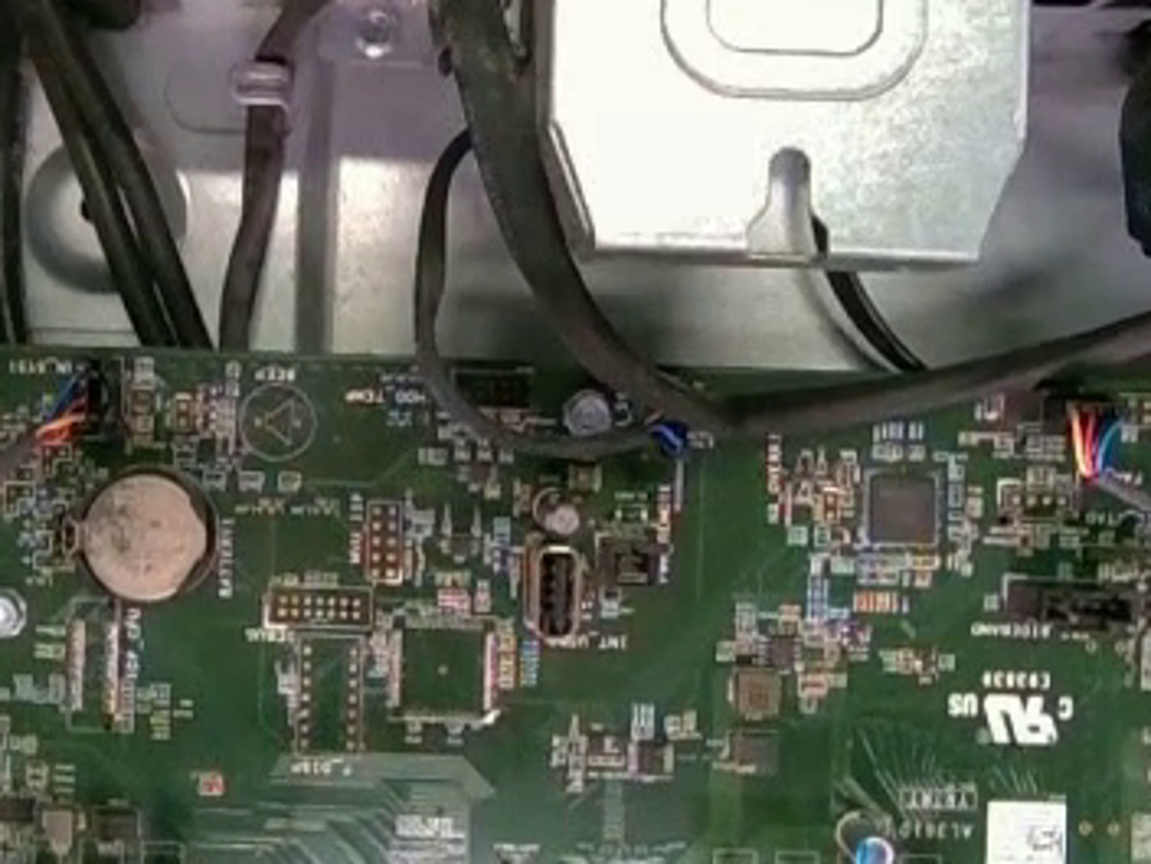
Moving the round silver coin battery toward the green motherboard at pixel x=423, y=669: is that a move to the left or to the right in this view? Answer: right
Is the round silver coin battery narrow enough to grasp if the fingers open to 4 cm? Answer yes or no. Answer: yes
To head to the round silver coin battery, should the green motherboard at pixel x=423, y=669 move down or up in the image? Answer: up
